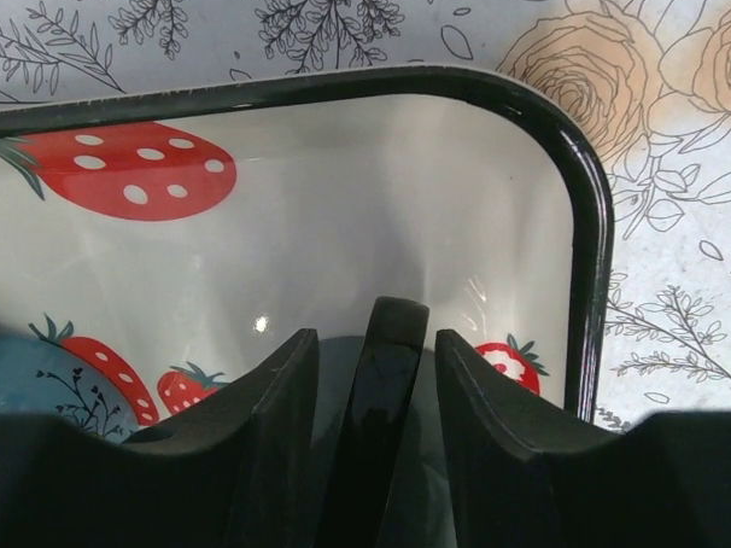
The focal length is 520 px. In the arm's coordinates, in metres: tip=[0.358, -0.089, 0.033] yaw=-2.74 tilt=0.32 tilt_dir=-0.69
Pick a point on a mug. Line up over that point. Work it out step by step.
Mug: at (10, 375)
Spot straight below the gripper: (379, 332)
Error right in the image ≈ -0.141 m
Error up in the image ≈ -0.043 m
Image right, in the arm's axes = (cos(yaw), sin(yaw)) = (cos(-2.74), sin(-2.74)) = (-0.920, -0.391)
Image up, in the arm's axes = (-sin(yaw), cos(yaw)) = (0.391, -0.920)
Move = error right × image right + error up × image up = -0.141 × (-0.920, -0.391) + (-0.043) × (0.391, -0.920) = (0.113, 0.095) m
New position = tip + move = (0.358, -0.089) + (0.113, 0.095) = (0.471, 0.006) m
Distance to move = √(0.113² + 0.095²) = 0.148 m
Lined up before moving (within 0.02 m)? 0.148 ≥ 0.02, so no
